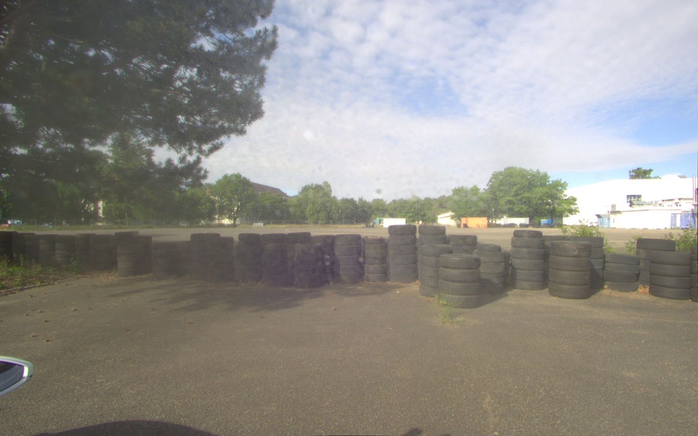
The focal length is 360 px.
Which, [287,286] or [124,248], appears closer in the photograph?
[287,286]

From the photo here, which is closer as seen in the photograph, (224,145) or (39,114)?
(39,114)

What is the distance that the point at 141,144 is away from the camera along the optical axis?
12.3 m

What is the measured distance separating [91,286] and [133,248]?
1907 millimetres

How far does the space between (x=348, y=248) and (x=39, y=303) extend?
5.89 meters

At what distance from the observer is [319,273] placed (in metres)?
7.92

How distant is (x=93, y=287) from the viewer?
7.91 meters

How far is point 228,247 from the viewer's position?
353 inches

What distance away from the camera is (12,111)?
15.1 feet

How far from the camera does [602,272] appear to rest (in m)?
7.67

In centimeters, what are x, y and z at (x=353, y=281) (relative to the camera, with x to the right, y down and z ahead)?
(9, 127, 830)

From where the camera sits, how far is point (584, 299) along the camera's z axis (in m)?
6.61

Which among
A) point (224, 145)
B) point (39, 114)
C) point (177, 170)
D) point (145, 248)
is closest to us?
point (39, 114)

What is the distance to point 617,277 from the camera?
7548 mm

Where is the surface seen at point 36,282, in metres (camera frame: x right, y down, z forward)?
(-7.28, 1.29, 8.31)

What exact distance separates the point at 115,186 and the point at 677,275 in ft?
51.5

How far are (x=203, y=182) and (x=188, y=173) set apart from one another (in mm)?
1521

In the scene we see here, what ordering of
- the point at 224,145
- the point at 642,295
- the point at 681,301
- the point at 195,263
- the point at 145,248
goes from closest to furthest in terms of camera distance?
the point at 681,301, the point at 642,295, the point at 195,263, the point at 145,248, the point at 224,145

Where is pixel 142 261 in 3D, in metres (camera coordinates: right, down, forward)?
(-5.82, 0.99, 10.04)

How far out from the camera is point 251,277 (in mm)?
8762

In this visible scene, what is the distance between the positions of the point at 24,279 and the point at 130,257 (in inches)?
86.6

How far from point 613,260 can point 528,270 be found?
80.3 inches
